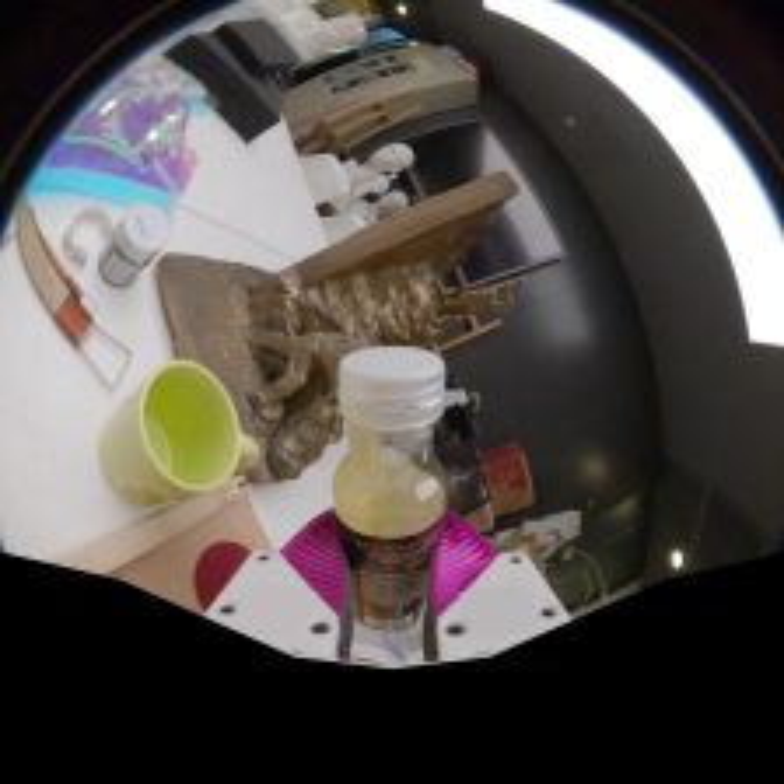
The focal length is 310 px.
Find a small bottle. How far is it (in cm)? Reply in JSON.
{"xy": [390, 488], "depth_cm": 10.0}
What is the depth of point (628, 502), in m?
2.156
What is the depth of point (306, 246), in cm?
70.4
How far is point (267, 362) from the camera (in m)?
0.334
